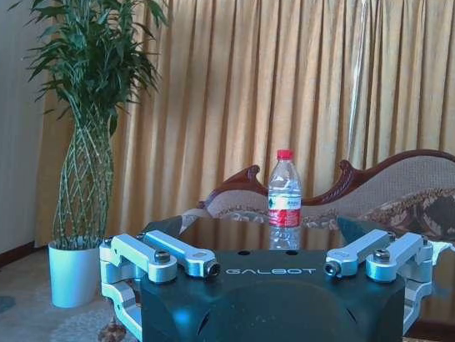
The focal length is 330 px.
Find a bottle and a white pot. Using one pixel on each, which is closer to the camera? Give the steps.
Bottle: pixel (284, 185), depth ≈ 63.6 cm
White pot: pixel (74, 269), depth ≈ 188.2 cm
Compare the depths: 63.6 < 188.2
Closer to the camera: bottle
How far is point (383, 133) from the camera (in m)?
2.576
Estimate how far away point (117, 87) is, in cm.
199.4
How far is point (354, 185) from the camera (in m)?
2.043
